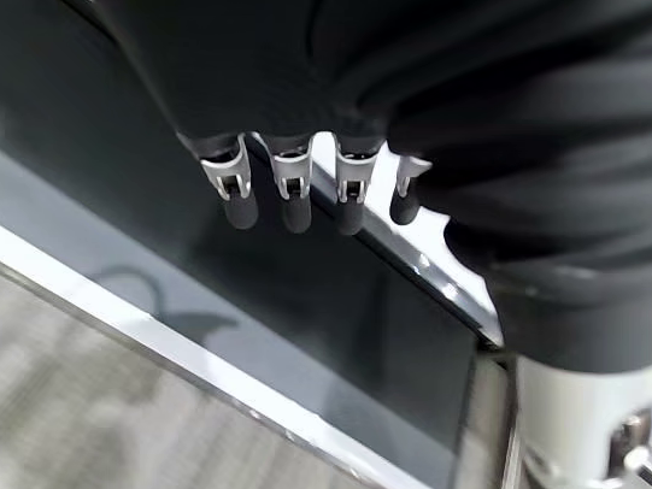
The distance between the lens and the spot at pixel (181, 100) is 0.088 m.
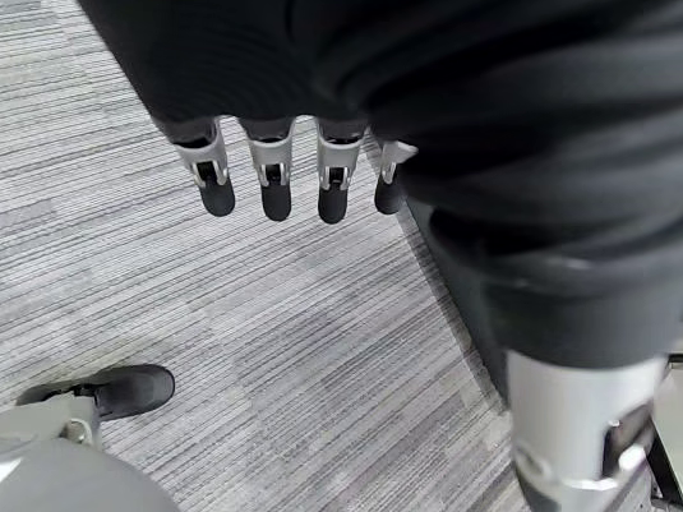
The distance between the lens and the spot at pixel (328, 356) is 0.695 m.
